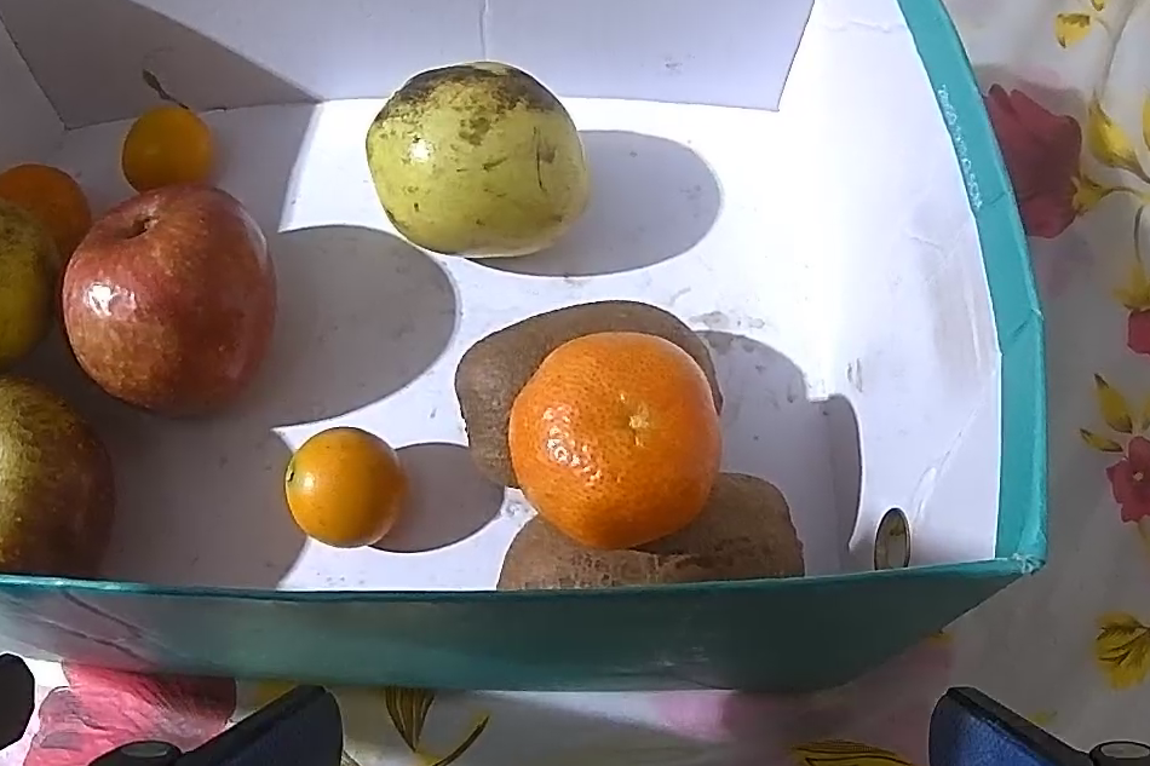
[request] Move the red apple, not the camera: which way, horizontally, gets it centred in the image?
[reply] right
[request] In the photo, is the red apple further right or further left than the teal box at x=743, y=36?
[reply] left
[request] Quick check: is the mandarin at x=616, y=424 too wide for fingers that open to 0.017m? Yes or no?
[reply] yes
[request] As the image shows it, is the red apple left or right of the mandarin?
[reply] left
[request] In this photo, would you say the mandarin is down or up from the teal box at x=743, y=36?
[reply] down
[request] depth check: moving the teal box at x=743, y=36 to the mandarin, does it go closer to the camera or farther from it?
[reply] closer
